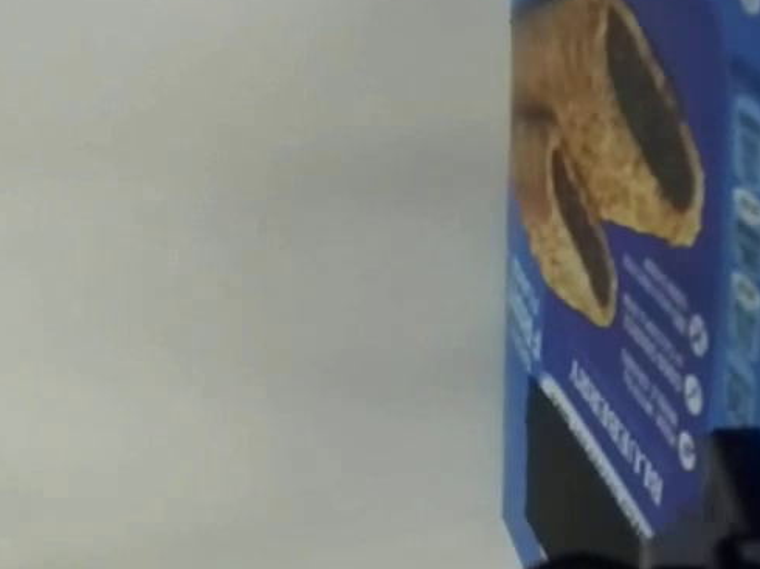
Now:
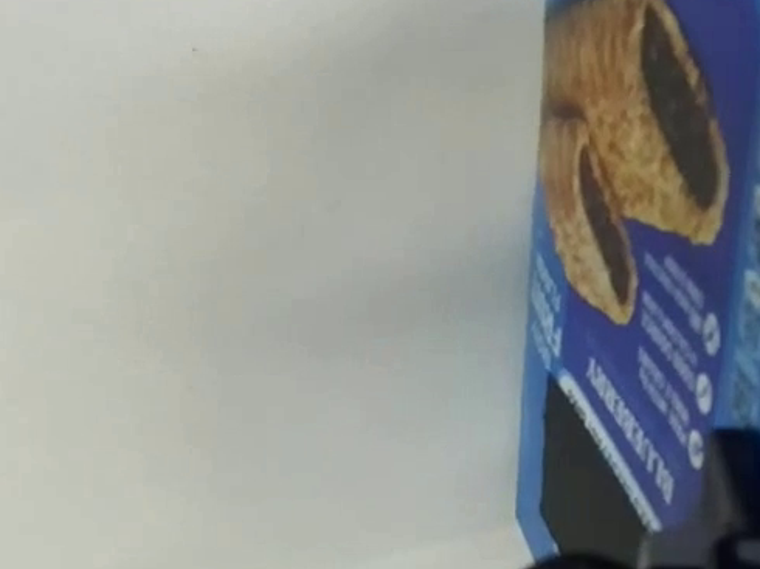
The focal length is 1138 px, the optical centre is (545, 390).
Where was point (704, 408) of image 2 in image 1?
moved
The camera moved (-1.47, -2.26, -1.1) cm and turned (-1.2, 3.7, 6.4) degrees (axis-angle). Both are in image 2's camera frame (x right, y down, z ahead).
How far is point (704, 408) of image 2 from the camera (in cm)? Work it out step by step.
In image 1: it moved, so can't triangulate
Depth by eye: about 17.6 cm
